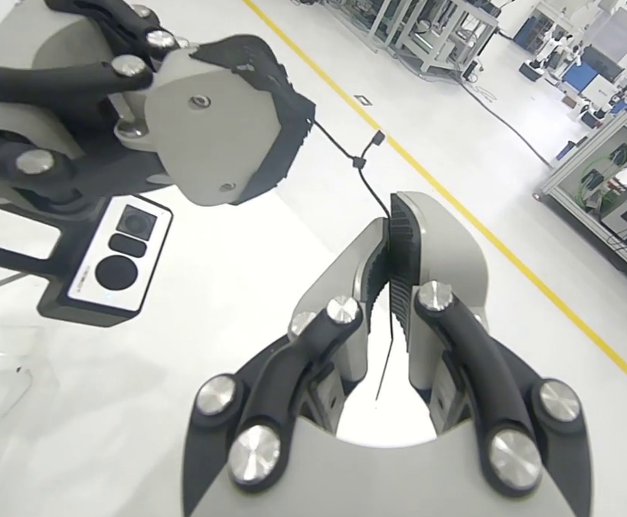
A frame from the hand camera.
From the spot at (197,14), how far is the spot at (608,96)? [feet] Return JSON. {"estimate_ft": 18.6}
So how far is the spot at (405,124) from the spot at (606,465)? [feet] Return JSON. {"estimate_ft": 7.4}
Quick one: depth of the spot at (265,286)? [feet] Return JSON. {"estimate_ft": 1.4}
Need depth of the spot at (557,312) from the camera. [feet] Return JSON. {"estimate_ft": 5.7}
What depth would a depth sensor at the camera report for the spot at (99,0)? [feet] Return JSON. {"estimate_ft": 0.4}
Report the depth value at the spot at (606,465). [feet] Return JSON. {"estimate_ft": 4.2}
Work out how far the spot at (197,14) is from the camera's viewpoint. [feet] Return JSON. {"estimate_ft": 7.1}
